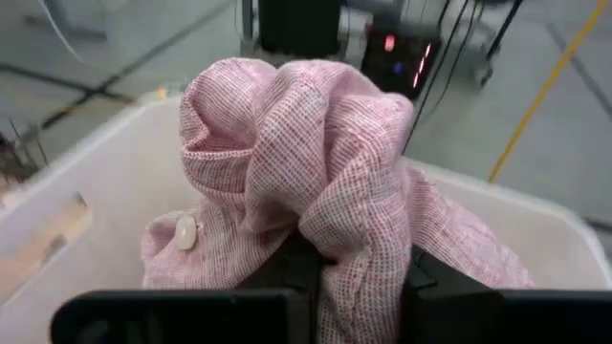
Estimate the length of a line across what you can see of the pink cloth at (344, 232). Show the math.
Physical size ≈ 6.0 cm
Endpoints: (319, 311), (389, 94)
Size in the image = √((389 - 319)² + (311 - 94)²) = 228 px
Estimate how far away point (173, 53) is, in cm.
241.8
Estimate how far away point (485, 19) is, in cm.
295.0
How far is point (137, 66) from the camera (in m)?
2.249
